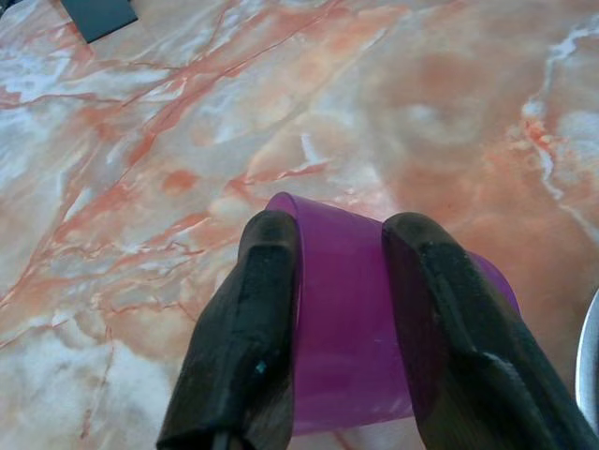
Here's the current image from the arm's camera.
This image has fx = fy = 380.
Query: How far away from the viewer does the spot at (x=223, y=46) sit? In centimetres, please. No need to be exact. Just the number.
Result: 34
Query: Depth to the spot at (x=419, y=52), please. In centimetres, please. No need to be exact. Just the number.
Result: 28
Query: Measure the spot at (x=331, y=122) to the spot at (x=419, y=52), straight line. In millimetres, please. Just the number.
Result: 90
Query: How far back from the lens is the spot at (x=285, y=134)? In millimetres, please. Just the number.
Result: 261
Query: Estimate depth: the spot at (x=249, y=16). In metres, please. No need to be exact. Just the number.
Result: 0.36
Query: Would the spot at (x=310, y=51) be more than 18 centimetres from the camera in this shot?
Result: Yes.
